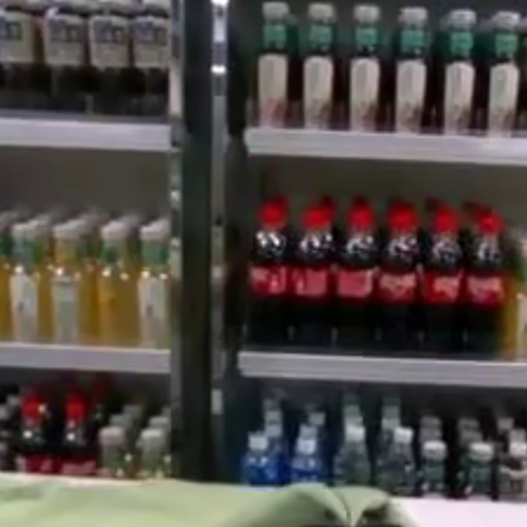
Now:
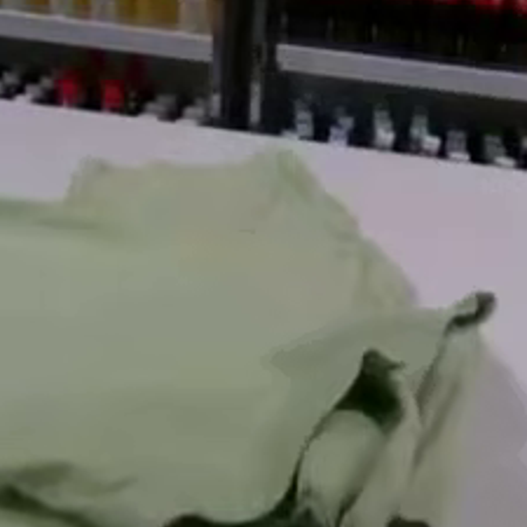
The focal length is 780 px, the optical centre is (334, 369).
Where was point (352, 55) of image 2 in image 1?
[313, 357]
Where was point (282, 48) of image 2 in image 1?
[242, 355]
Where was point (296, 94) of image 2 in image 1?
[266, 394]
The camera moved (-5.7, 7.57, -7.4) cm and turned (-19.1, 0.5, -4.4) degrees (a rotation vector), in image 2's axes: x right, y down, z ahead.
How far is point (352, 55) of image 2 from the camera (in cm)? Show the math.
Same point in image 1: (313, 357)
Lens distortion: small
Corrected for the turn = (313, 357) rotated by (19.1, -0.5, 4.4) degrees = (316, 84)
Disparity in x = 316 - 352 = -36 px
Pixels from centre = 316 - 334 = -18 px
Depth = (focal length * move right - pixels from centre * move ahead) / disparity = (780 * (-5.7) - (-18) * (-7.4)) / (-36) = (-4446 - 133.2) / (-36) = -4579.2 / (-36) = 127.2 cm
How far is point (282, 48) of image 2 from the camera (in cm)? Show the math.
Same point in image 1: (242, 355)
Lens distortion: small
Corrected for the turn = (242, 355) rotated by (19.1, -0.5, 4.4) degrees = (241, 75)
Disparity in x = 241 - 282 = -41 px
Pixels from centre = 241 - 334 = -93 px
Depth = (focal length * move right - pixels from centre * move ahead) / disparity = (780 * (-5.7) - (-93) * (-7.4)) / (-41) = (-4446 - 688.2) / (-41) = -5134.2 / (-41) = 125.2 cm
